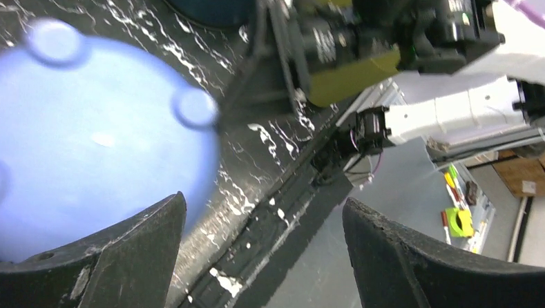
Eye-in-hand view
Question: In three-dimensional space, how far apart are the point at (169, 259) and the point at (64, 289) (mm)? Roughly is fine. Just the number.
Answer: 64

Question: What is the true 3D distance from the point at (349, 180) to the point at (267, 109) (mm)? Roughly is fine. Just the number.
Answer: 454

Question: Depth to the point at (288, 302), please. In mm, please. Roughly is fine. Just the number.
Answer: 542

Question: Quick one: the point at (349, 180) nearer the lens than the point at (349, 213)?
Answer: no

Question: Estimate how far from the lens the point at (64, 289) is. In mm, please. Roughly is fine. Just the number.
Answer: 60

